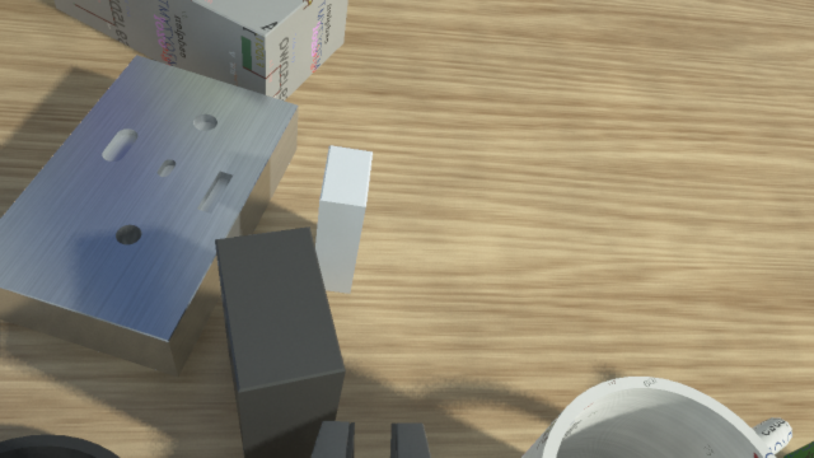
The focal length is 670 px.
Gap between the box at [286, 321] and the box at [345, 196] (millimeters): 25
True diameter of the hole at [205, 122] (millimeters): 12
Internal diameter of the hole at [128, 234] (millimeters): 11
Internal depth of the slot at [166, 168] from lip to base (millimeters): 4
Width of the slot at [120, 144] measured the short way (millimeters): 10
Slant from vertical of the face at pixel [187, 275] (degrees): 90
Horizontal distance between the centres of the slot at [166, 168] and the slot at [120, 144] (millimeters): 27
